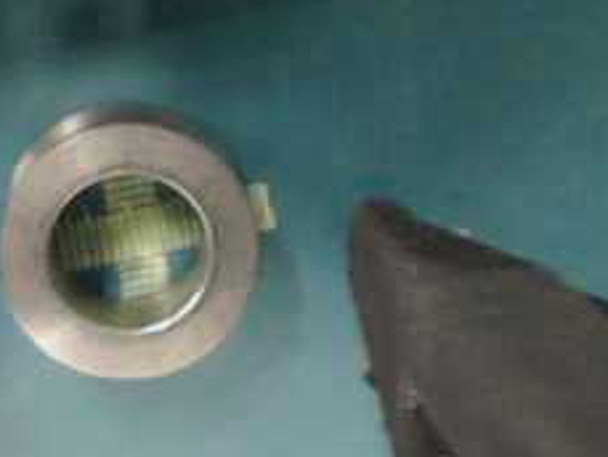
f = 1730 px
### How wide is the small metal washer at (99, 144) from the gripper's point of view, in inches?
1.0

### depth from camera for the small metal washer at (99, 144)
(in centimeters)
16.3

